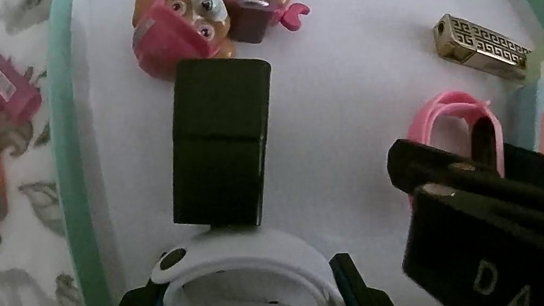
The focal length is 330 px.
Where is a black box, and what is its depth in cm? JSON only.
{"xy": [221, 141], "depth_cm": 9.4}
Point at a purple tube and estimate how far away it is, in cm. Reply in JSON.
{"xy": [2, 79], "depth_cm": 13.0}
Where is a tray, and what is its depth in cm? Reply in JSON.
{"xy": [64, 109], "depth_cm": 11.5}
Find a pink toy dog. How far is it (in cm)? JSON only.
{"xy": [201, 9], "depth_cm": 11.0}
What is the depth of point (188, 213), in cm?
9.4
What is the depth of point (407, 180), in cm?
10.7
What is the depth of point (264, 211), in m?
0.13
